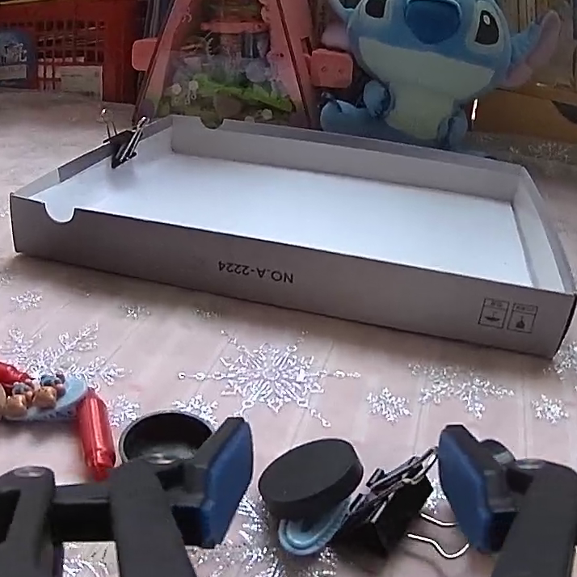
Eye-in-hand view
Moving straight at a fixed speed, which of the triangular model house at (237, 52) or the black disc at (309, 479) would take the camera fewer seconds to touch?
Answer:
The black disc.
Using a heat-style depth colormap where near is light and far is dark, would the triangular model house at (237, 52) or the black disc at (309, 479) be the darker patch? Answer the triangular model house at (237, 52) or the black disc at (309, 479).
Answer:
The triangular model house.
